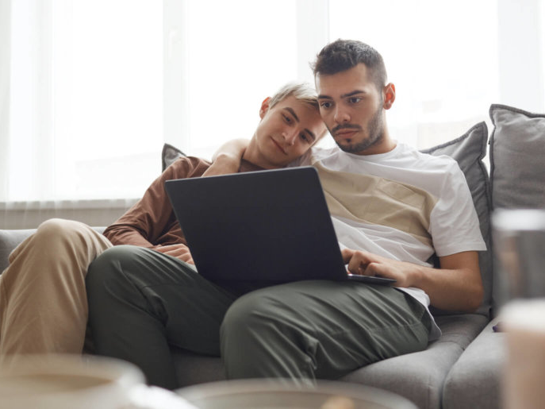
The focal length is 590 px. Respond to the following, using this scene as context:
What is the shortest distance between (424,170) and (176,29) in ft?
5.44

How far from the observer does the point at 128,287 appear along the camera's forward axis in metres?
1.29

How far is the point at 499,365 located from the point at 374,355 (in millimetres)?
253

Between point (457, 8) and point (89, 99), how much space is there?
1.87 metres

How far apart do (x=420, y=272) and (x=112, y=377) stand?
1.32m

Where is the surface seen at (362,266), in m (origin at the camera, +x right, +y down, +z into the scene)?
(0.20, 0.14, 1.36)

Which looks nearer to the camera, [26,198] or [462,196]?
[462,196]

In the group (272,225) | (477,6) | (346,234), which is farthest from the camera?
(477,6)

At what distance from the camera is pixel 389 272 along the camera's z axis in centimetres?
137

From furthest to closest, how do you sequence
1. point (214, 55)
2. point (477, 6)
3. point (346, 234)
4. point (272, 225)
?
1. point (214, 55)
2. point (477, 6)
3. point (346, 234)
4. point (272, 225)

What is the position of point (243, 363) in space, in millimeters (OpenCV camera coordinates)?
(-51, 274, 1025)

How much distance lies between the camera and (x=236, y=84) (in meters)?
2.75

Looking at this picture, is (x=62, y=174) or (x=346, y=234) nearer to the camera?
(x=346, y=234)

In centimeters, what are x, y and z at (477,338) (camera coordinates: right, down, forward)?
(46, 30, 135)

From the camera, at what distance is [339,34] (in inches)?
96.0

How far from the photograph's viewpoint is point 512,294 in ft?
0.71

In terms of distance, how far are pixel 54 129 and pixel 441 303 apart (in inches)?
91.3

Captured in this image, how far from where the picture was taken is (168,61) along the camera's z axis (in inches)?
114

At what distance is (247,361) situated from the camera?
102 centimetres

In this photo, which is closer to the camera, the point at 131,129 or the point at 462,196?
the point at 462,196

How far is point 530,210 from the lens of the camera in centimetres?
21

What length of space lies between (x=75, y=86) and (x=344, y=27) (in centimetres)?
150

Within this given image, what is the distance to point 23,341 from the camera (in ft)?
3.74
